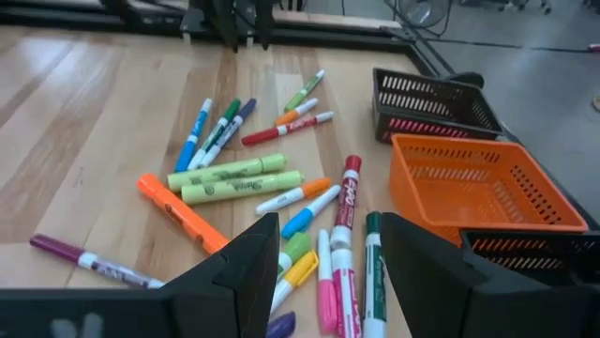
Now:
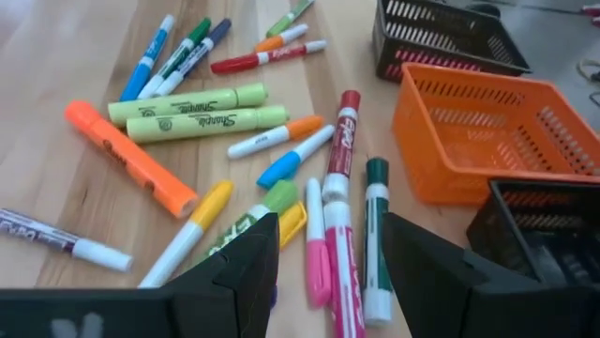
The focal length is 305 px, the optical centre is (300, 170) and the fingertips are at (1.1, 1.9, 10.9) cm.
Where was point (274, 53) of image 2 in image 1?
[290, 125]
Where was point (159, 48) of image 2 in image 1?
[202, 126]
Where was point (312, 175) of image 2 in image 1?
[322, 227]
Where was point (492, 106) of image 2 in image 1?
[472, 164]
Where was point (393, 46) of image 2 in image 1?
[386, 118]
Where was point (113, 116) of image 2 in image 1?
[171, 185]
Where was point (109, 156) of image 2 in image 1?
[169, 216]
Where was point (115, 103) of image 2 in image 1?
[172, 174]
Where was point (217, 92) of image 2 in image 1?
[247, 161]
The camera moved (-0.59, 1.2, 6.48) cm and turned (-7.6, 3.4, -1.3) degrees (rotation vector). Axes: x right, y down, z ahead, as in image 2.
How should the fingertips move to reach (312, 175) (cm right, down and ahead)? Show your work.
In image 1: (322, 227)
Lens distortion: small, but the shift is too small to rely on once the turn is undone
Depth ≈ 23.3 cm
Right of the camera = (x − centre x) × depth ÷ focal length = (312 − 300) × 23.3 ÷ 305 = 0.9 cm
Down from the camera = (y − centre y) × depth ÷ focal length = (175 − 170) × 23.3 ÷ 305 = 0.4 cm
Offset = (right, down, depth) − fingertips = (0.9, 0.4, 23.3) − (1.1, 1.9, 10.9) = (-0.2, -1.5, 12.4) cm
Between the fingers? no
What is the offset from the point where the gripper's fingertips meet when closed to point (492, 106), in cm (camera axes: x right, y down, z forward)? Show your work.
In image 1: (472, 164)
Lens distortion: small
Corrected for the turn = (472, 164) rotated by (7.6, -3.4, 1.3) degrees = (451, 128)
Shift in x = 451 − 492 = -41 px
Pixels from centre = 451 − 300 = 151 px
Depth = (focal length × move right − pixels from centre × move ahead) ÷ shift = (305 × (-0.59) − 151 × 6.48) ÷ (-41) = (-179.95 − 978.48) ÷ (-41) = -1158.43 ÷ (-41) = 28.3 cm
Right of the camera ≈ 18.0 cm
Down from the camera ≈ -6.0 cm
Offset = (right, down, depth) − fingertips = (18.0, -6.0, 28.3) − (1.1, 1.9, 10.9) = (16.9, -7.9, 17.4) cm
Between the fingers? no
